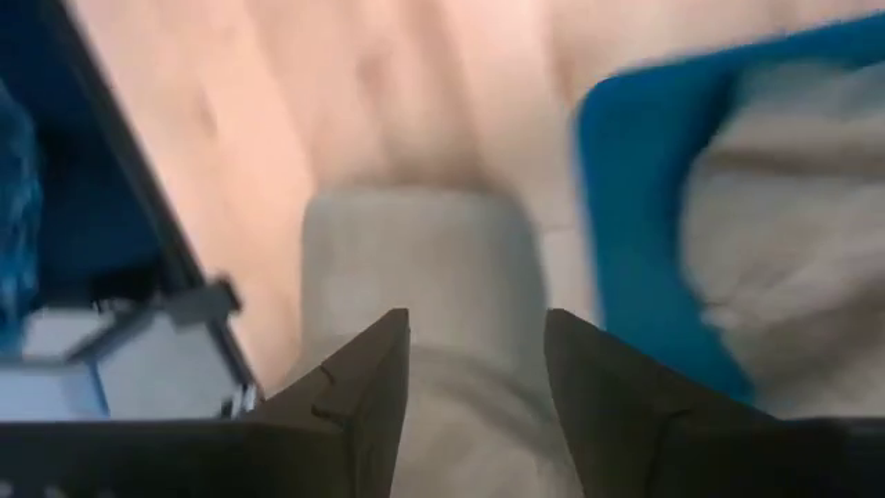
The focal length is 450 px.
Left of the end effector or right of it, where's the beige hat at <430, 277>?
left
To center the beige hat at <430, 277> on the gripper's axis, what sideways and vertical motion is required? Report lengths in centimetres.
left by 1.6 cm, down by 3.9 cm
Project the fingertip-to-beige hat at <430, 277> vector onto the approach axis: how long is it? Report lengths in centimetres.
12.0 cm
